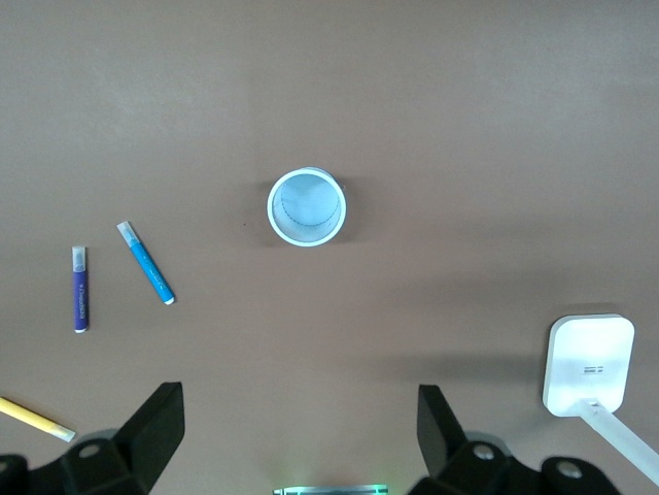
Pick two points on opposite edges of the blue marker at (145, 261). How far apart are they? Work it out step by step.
Real size ≈ 13.2 cm
Opposite edges: (121, 223), (171, 303)
Apparent size = √((171 - 121)² + (303 - 223)²) = 94 px
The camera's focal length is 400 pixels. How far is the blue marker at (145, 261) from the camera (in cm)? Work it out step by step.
Distance from the camera = focal length × real size / apparent size = 400 × 13.2 / 94 = 56.2 cm
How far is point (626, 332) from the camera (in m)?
0.591
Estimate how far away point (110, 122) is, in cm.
52.5
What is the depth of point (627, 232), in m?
0.564
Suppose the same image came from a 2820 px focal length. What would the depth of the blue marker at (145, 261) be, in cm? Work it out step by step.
Distance from the camera = focal length × real size / apparent size = 2820 × 13.2 / 94 = 396.0 cm
